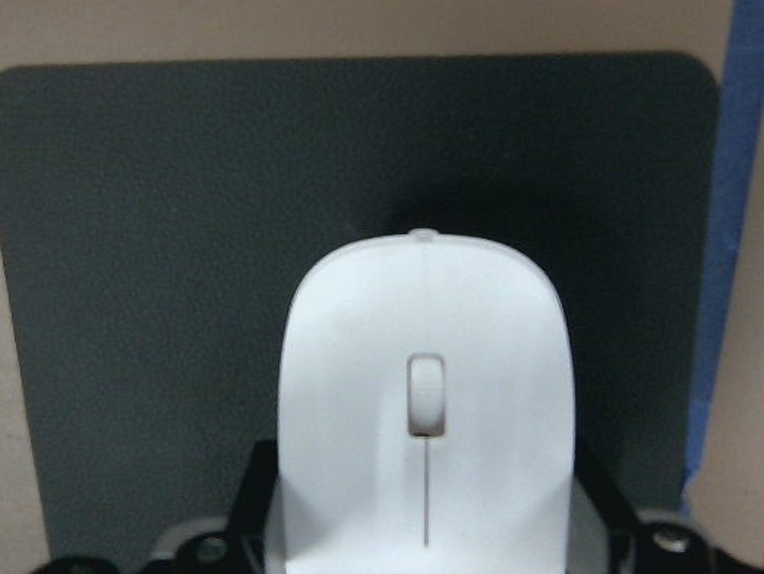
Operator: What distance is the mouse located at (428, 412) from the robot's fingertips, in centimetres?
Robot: 3.4
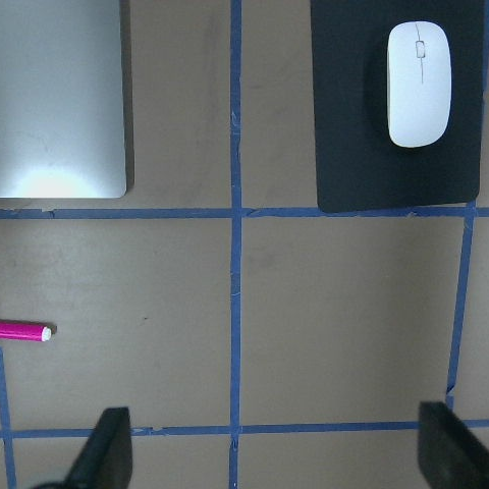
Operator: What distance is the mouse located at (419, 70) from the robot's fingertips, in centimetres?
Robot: 36.9
